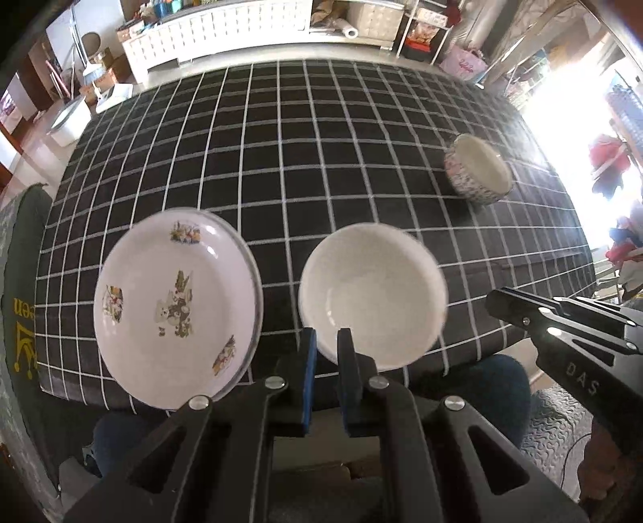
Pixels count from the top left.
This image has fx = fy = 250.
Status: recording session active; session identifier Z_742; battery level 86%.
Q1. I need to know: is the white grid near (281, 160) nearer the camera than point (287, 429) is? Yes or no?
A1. no

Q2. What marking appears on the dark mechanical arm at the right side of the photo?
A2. The letters "DAS"

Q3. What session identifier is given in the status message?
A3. Z_742

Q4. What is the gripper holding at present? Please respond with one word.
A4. Nothing

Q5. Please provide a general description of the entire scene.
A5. A wide-angle view shows a table with a dark covering, on which a large decorated plate, a plain white bowl and a smaller patterned bowl are placed. The dark jaws of a gripper extend from the bottom of the view, and part of another dark mechanical arm is visible at the right. The surrounding room contains various household items, and bright light enters from the right.

